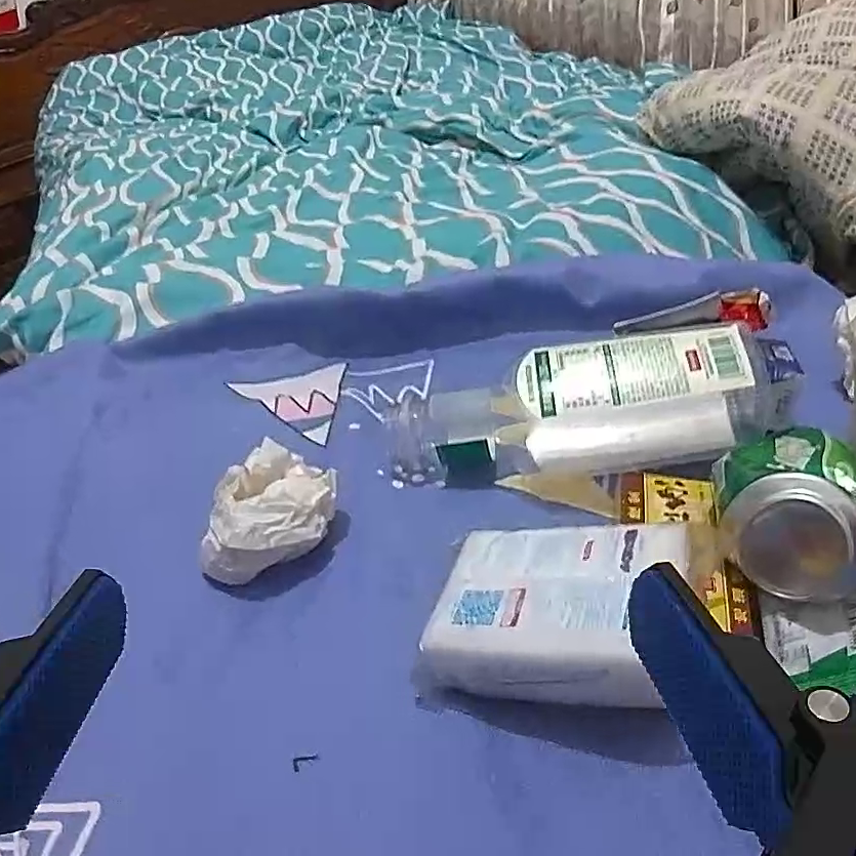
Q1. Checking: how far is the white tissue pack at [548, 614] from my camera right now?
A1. Roughly 7.9 inches.

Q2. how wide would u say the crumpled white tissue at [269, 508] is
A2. About 2.0 inches.

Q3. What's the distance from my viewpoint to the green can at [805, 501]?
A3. About 7.6 inches.

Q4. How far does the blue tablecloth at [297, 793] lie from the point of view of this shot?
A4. The blue tablecloth at [297, 793] sits about 7.7 inches away.

